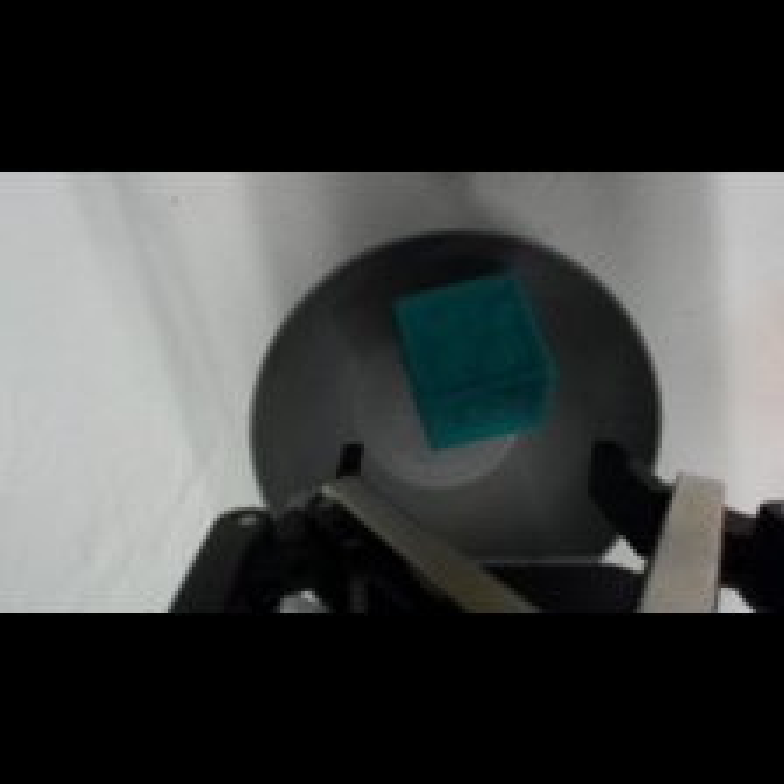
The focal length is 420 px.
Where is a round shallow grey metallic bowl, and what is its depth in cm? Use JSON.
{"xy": [334, 376], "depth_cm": 22.2}
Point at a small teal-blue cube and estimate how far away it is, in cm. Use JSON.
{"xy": [477, 362], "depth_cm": 16.9}
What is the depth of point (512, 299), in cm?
17.2
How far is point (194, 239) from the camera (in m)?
0.223
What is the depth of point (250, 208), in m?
0.220
